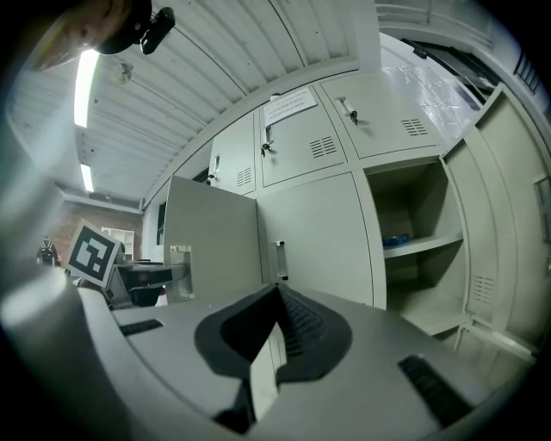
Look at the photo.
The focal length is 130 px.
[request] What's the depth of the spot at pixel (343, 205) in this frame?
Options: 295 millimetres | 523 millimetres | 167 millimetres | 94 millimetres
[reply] 295 millimetres
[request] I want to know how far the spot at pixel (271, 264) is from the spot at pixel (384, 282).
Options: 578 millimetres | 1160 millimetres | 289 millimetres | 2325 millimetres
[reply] 289 millimetres
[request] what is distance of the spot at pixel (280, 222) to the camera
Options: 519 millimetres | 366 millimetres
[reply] 366 millimetres
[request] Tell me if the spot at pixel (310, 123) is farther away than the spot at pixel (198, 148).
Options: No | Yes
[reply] No
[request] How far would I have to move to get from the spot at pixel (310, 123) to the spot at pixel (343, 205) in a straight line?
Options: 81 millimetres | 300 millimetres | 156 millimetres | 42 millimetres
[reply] 300 millimetres
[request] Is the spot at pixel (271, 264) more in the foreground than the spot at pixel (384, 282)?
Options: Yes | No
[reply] No
